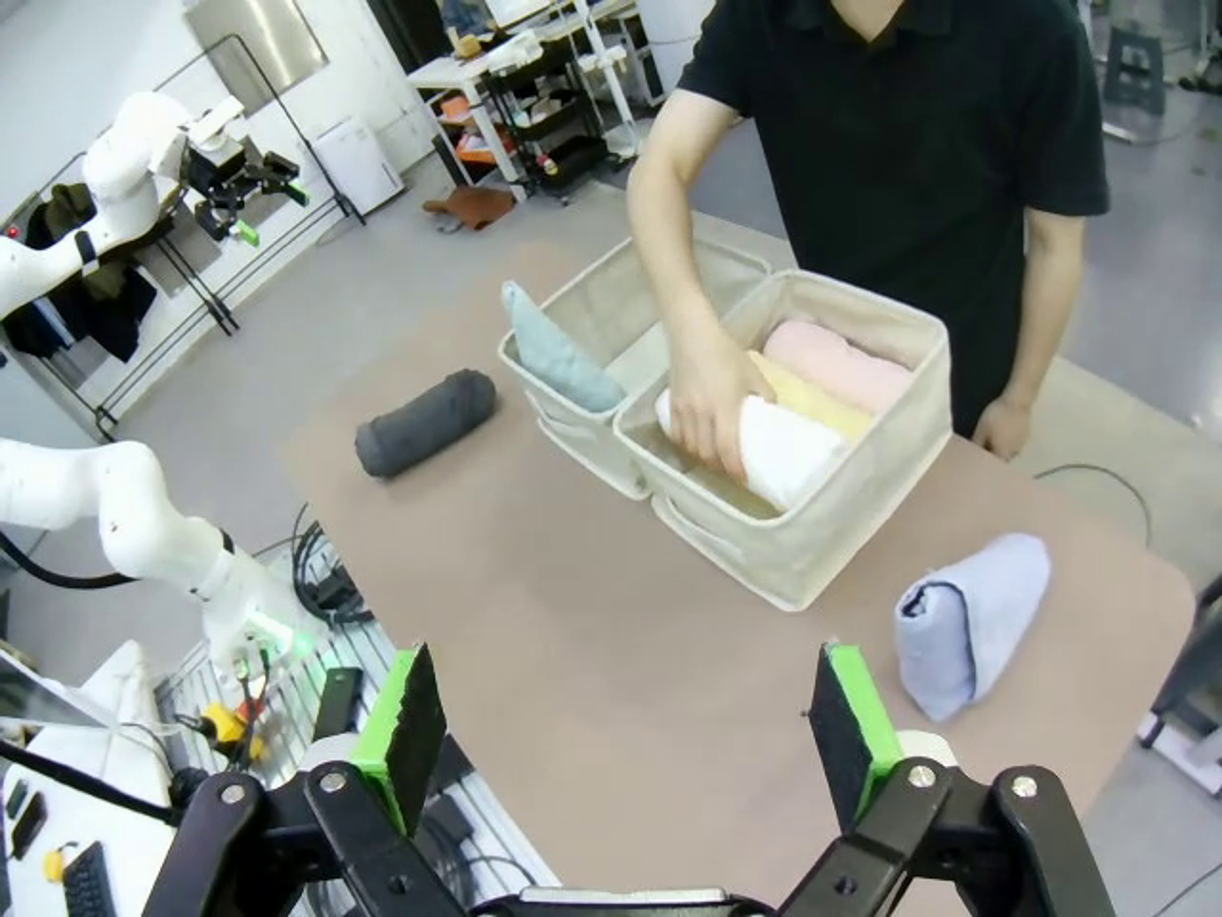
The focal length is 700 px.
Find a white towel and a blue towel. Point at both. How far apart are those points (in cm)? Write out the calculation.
White towel: at (791, 449), depth ≈ 57.9 cm
Blue towel: at (965, 619), depth ≈ 43.6 cm
Offset in the image plane ≈ 15.5 cm
Depth offset = 57.9 - 43.6 = 14.3 cm
Straight-line distance = sqrt(offset in the image plane^2 + depth offset^2) = sqrt(15.5^2 + 14.3^2) = 21.1 cm
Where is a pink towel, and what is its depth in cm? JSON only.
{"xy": [812, 352], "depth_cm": 71.5}
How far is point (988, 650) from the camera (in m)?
0.478
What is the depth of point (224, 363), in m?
3.504
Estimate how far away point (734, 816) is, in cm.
54.2
